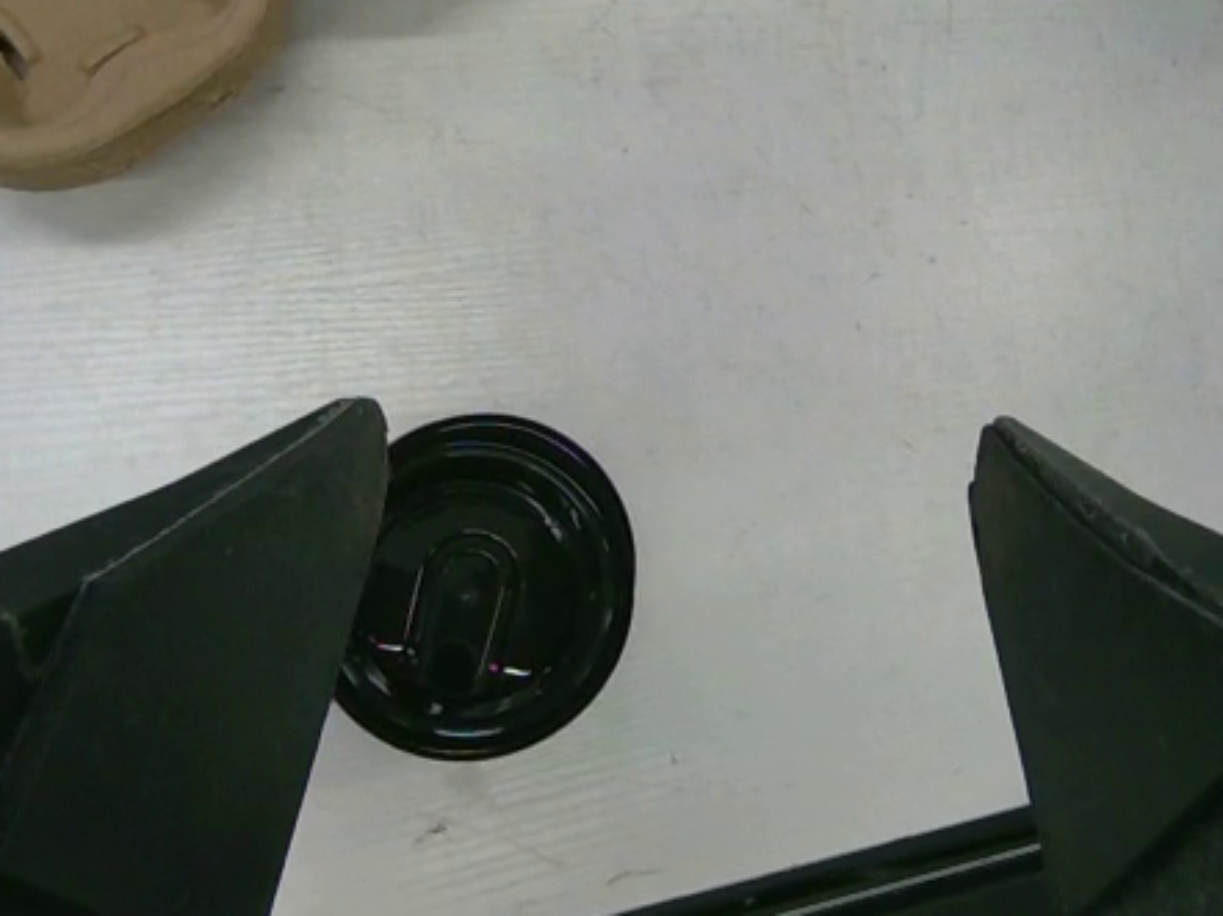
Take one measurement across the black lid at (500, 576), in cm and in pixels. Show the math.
Actual size ≈ 9.2 cm
Endpoints: (460, 757), (535, 426)
Apparent size = √((535 - 460)² + (757 - 426)²) = 339 px
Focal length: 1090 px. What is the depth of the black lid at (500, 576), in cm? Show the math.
Depth = focal length × actual size / apparent size = 1090 × 9.2 / 339 = 29.6 cm
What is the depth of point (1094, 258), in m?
0.420
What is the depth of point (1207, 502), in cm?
41.7
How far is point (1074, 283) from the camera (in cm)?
41.6
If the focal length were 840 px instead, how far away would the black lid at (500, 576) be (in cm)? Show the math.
Depth = focal length × actual size / apparent size = 840 × 9.2 / 339 = 22.8 cm
